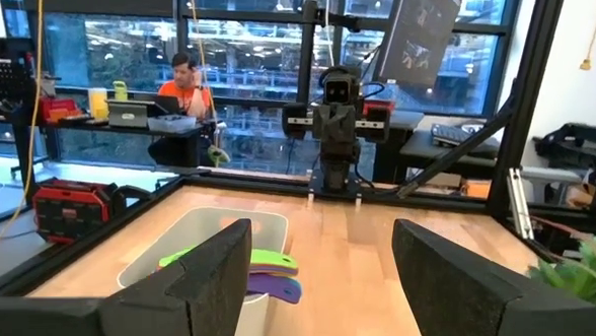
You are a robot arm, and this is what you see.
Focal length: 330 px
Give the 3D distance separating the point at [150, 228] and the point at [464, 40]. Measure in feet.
11.6 feet
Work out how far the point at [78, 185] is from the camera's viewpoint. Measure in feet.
6.7 feet
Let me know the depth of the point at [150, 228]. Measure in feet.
1.8 feet
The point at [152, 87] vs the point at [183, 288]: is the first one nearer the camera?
No
